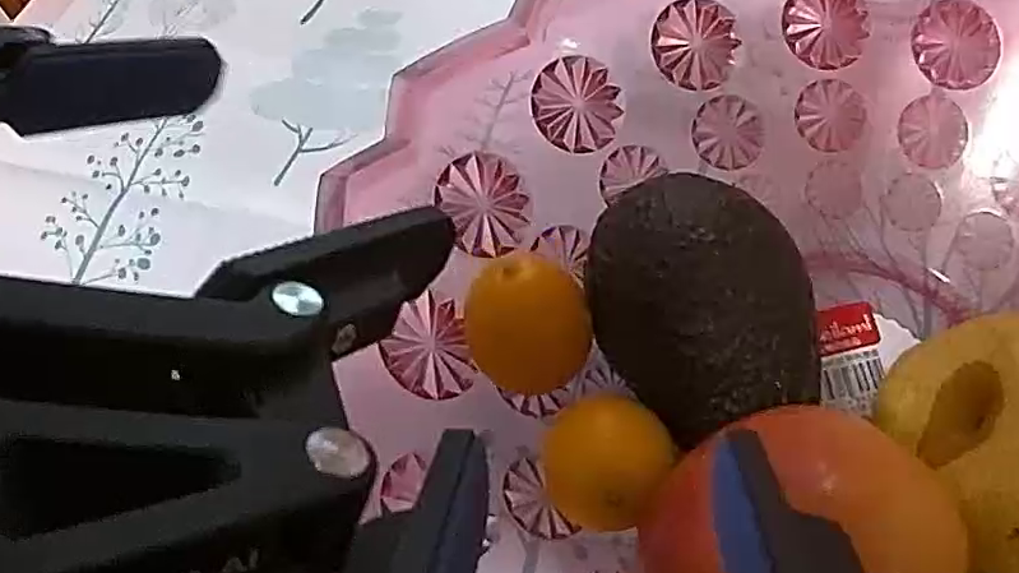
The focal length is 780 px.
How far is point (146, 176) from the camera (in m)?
0.304
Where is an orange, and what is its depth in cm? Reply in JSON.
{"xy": [528, 312], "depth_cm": 17.8}
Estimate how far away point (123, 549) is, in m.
0.059
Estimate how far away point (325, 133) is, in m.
0.299
